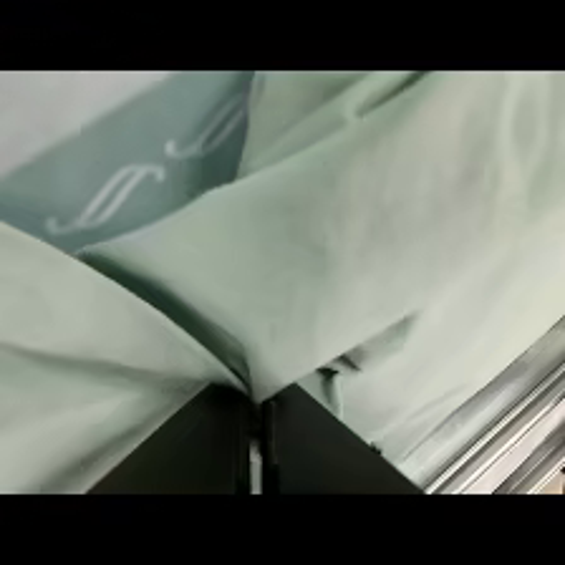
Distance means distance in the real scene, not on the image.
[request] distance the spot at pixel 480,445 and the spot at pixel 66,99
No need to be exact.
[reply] 371 millimeters
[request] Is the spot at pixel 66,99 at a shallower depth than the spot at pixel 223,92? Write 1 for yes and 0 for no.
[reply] 1
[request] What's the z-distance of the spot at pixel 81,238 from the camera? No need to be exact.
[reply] 161 millimeters
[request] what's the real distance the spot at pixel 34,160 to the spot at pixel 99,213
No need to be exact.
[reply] 22 millimeters
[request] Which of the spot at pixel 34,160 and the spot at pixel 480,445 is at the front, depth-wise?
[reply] The spot at pixel 34,160
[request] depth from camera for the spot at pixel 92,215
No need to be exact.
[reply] 159 millimeters
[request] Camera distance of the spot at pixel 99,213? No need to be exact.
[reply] 160 millimeters
